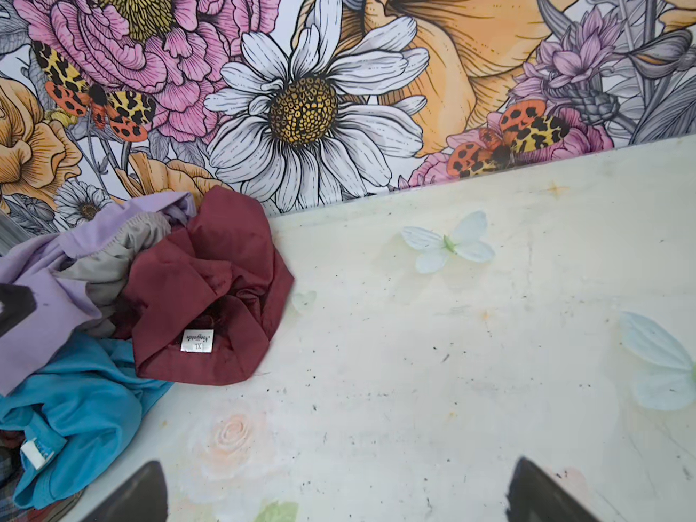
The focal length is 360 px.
Input: Does dragging the maroon fabric at pixel (213,279) rightward take it away from the middle of the image?
A) no
B) yes
Output: A)
Input: Moving sideways, through which edge could the lilac garment at pixel (14,353) leave the frame after the shorter trip: left or right?
A) left
B) right
Output: A)
Input: If this picture were projected onto a translucent screen, which side would the pale grey garment at pixel (103,268) be on for someone watching from behind it: left or right?
A) left
B) right
Output: B)
Input: Sorting detections by x ascending, would the lilac garment at pixel (14,353) come after or before an object sitting exactly at the image centre?
A) after
B) before
Output: B)
